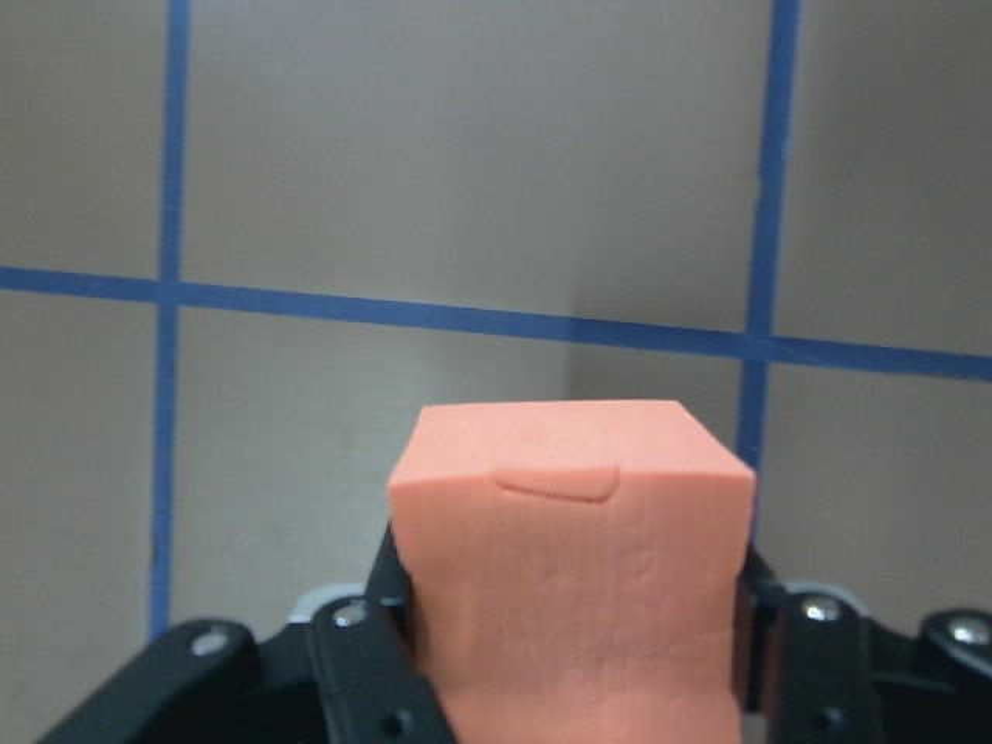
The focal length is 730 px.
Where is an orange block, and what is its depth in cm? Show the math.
Position in the image: (569, 533)
Opposite edges: (408, 571), (738, 571)
Span in the image = 738 - 408 = 330 px
True span ≈ 5.7 cm
Distance from the camera = focal length · true span / span in the image = 730 · 5.7 / 330 = 12.6 cm
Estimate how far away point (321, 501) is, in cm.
29.1
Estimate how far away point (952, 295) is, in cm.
25.5
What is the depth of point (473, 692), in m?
0.128
